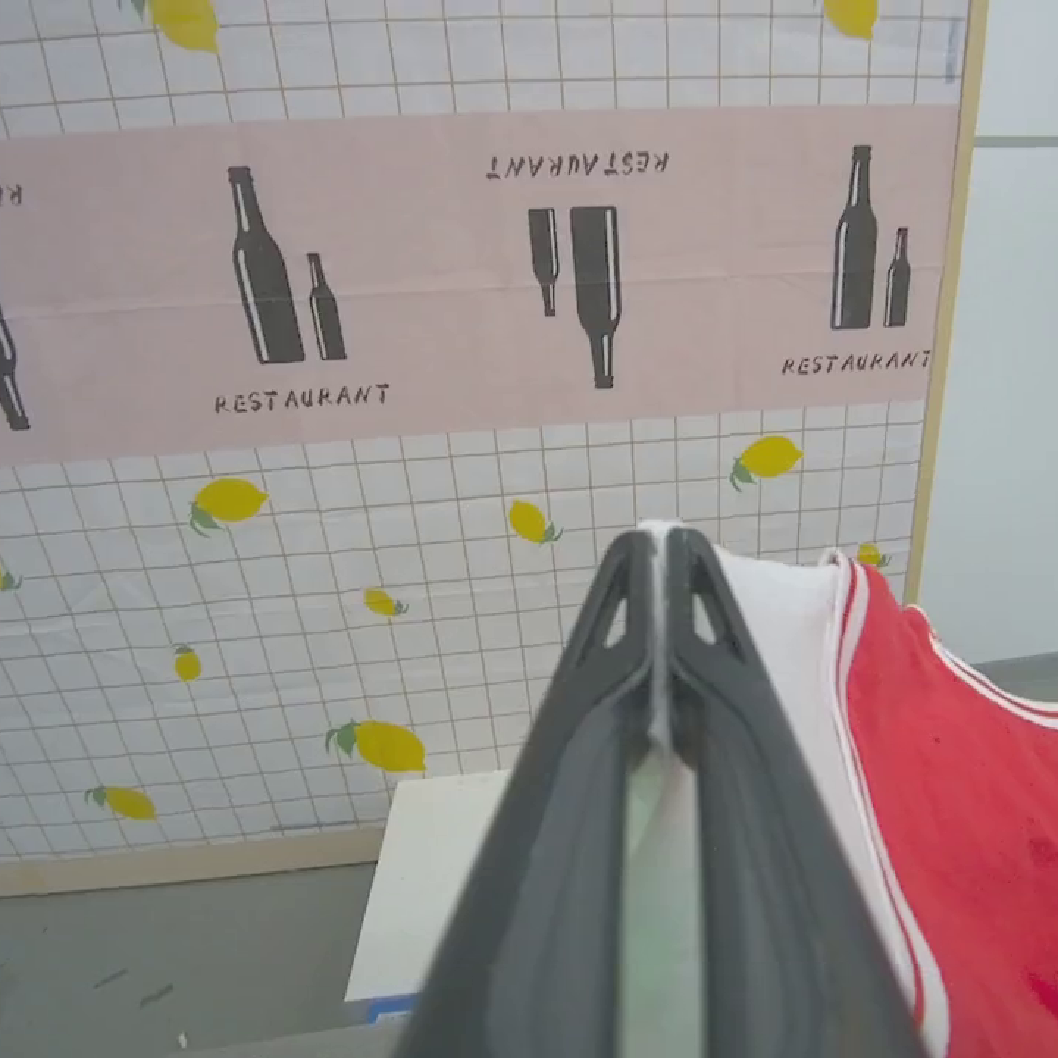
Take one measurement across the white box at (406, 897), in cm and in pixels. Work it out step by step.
Real span: about 28.1 cm
Edge pixels: (362, 1006), (456, 776)
Span in the image = sqrt((456 - 362)^2 + (1006 - 776)^2) = 248 px
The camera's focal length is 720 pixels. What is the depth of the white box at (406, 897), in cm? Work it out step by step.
Depth = focal length * real span / span in the image = 720 * 28.1 / 248 = 81.6 cm
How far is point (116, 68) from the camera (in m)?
0.592
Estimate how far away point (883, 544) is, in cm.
88.5
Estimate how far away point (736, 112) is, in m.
0.679
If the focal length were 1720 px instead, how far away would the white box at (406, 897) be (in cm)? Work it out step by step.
Depth = focal length * real span / span in the image = 1720 * 28.1 / 248 = 194.9 cm
